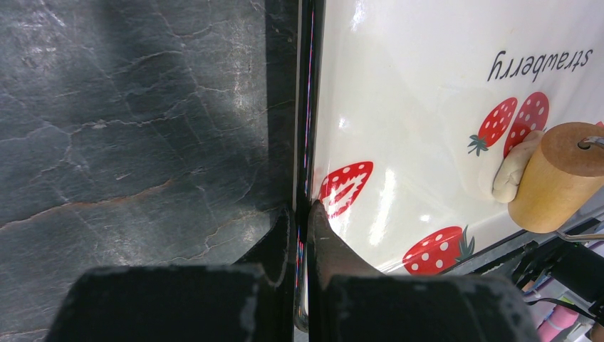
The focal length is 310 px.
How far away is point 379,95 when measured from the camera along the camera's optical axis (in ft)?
0.461

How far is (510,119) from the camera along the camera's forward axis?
20.5cm

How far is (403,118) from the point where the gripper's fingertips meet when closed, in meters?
0.069

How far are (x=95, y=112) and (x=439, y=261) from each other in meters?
0.265

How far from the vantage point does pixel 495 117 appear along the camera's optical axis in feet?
0.640

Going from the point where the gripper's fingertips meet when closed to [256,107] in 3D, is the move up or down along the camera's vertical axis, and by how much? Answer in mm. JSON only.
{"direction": "up", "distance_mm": 43}

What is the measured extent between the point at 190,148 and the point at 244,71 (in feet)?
0.112

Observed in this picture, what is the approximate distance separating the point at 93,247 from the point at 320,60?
4.34 inches

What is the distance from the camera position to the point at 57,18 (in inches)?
3.09

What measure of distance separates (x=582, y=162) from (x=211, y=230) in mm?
227

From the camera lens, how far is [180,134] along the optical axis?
108 mm

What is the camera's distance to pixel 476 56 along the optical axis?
15.9 cm

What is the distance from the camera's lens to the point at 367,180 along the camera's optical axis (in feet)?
0.548

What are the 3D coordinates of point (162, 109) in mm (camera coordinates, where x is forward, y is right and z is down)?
(101, -48, -21)

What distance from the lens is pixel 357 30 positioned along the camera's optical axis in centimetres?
11.9

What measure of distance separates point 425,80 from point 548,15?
0.289 feet

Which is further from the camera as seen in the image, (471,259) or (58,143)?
(471,259)

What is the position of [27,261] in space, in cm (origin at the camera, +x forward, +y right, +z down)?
(10.5, -9.6, 3.1)

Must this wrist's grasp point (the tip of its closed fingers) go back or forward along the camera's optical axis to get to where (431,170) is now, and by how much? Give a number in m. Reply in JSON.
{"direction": "forward", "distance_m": 0.042}

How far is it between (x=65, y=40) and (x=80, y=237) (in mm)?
67

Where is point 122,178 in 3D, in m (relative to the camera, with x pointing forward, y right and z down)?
(0.106, -0.064, 0.002)

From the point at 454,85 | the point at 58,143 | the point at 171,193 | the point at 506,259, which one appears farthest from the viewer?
the point at 506,259

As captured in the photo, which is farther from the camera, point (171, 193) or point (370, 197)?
point (370, 197)

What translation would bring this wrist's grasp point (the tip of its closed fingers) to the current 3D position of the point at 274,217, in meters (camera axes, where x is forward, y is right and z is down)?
(0.002, -0.014, 0.004)

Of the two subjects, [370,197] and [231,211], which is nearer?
[231,211]

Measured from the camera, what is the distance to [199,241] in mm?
136

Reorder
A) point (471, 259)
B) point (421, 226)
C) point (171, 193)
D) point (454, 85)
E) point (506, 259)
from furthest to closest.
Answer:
point (506, 259), point (471, 259), point (421, 226), point (454, 85), point (171, 193)
